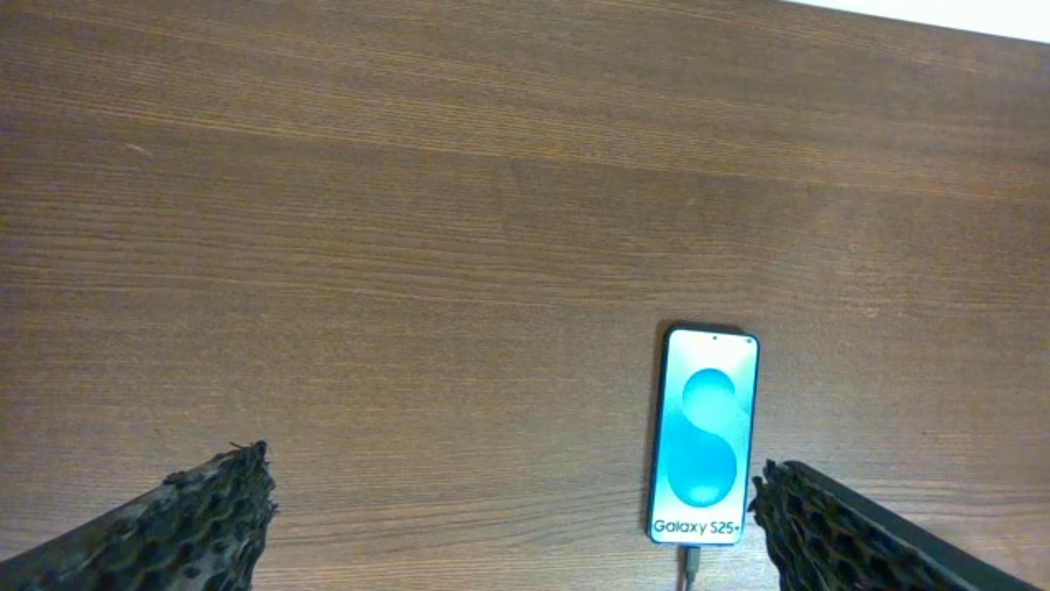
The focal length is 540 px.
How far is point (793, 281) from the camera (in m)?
0.424
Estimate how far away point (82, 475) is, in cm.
32.2
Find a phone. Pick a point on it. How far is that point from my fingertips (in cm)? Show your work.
Where the fingertips would meet: pixel (520, 485), depth ≈ 9.5 cm
Phone: pixel (709, 371), depth ≈ 39.6 cm
Ahead = object depth - fingertip depth = 39.6 - 9.5 = 30.1 cm
Right of the fingertips ≈ 13.8 cm
Down from the fingertips ≈ 2.2 cm
Total distance = sqrt(ahead^2 + right^2 + down^2) = sqrt(30.1^2 + 13.8^2 + 2.2^2) = 33.2 cm
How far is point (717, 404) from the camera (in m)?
0.397
